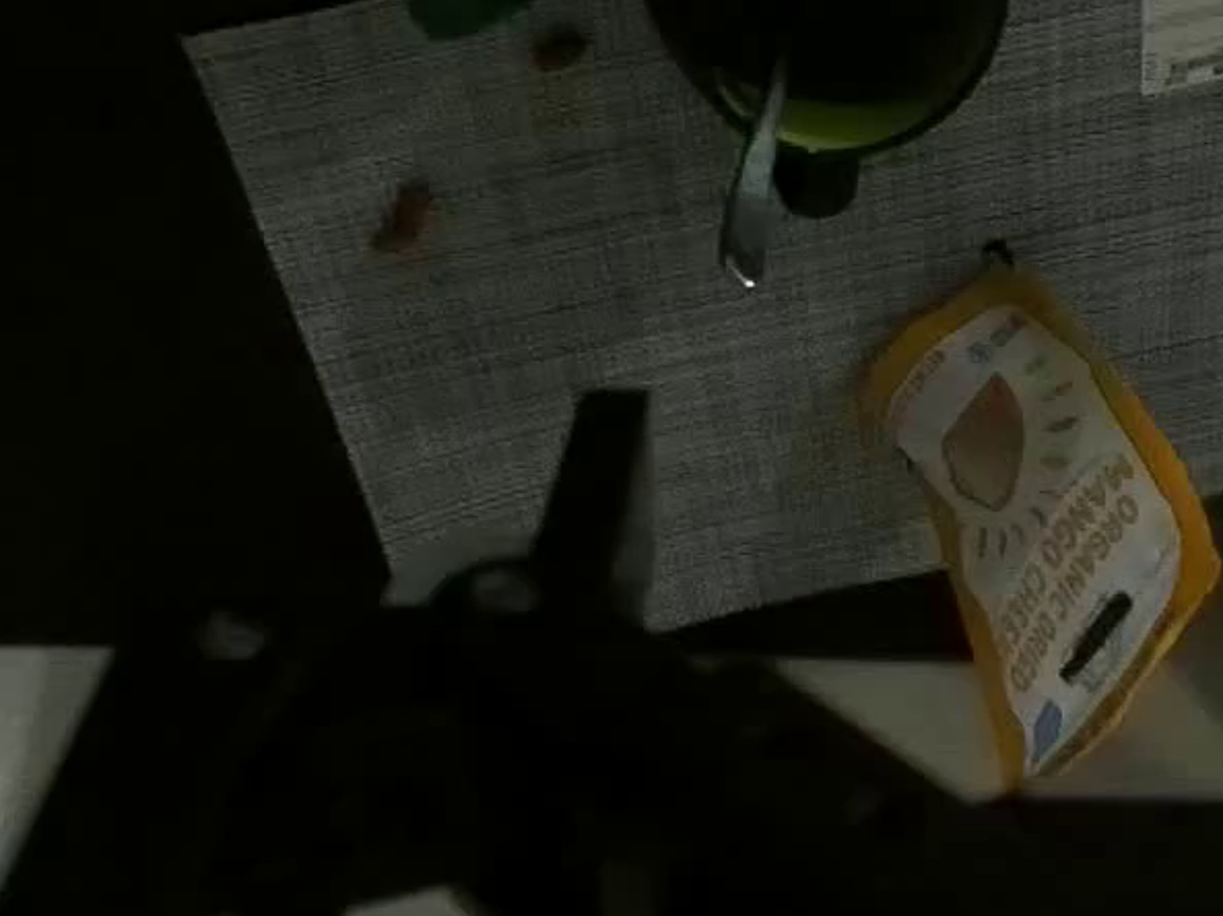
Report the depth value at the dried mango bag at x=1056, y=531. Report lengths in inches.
20.8 in
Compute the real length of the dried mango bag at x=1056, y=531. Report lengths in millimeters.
172 mm
